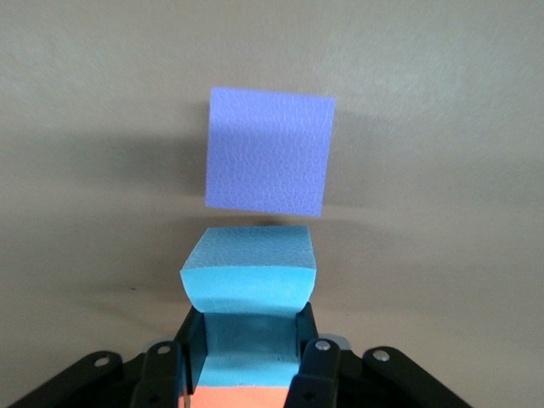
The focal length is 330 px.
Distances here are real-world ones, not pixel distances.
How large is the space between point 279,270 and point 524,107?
19.0cm

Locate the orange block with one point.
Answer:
(242, 399)

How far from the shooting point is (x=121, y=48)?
0.660 feet

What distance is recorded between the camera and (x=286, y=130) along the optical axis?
15.5cm

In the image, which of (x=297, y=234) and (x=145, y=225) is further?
(x=145, y=225)

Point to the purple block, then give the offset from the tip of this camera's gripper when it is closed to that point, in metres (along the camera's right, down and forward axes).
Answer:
[269,153], offset (0.009, -0.085, -0.006)

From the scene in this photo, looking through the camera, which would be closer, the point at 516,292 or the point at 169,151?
the point at 169,151

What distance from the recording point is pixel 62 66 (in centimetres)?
20.5

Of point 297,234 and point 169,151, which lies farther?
point 169,151

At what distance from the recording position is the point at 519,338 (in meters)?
0.24

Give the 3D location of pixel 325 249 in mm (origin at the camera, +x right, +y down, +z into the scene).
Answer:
(36, 31, 231)

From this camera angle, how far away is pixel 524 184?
0.712 ft

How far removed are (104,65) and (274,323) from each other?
185 millimetres

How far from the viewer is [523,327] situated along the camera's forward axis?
243 mm

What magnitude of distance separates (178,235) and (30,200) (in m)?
0.10

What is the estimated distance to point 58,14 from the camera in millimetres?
197

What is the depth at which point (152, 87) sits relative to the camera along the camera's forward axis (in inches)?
8.13

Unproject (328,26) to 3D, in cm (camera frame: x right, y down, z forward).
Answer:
(3.3, -10.7, 19.6)

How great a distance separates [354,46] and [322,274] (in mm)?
152

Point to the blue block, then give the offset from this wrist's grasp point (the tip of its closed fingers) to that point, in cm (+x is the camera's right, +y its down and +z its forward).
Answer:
(250, 270), offset (0.0, -3.1, -1.7)
